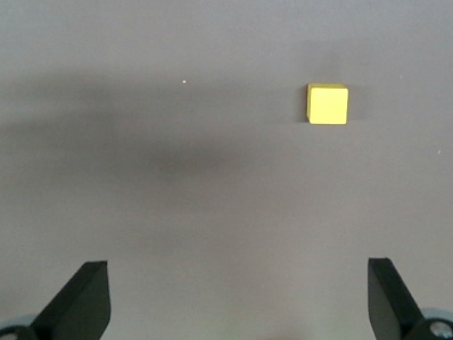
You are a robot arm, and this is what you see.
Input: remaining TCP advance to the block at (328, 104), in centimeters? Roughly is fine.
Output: 43 centimeters or so.
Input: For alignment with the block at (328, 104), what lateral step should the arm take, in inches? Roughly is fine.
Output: For the block at (328, 104): 4 inches right.
